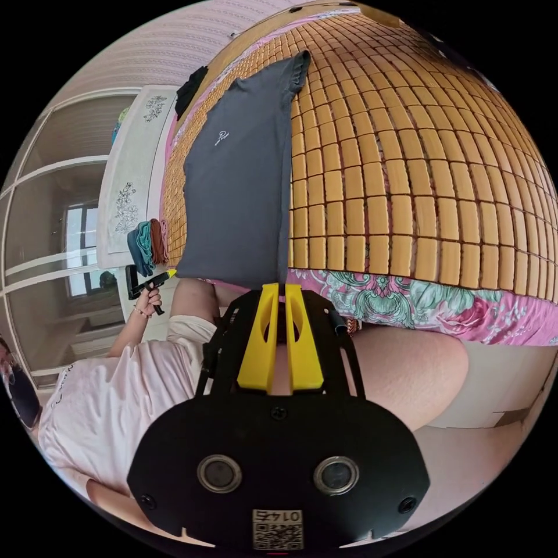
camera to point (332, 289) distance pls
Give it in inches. 7.4 inches
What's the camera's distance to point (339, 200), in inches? 6.2 inches
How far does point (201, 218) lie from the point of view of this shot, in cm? 37.2 centimeters
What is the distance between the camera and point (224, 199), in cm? 29.5 centimeters
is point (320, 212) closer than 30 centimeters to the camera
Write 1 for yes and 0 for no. 1
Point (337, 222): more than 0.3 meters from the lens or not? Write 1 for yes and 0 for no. 0
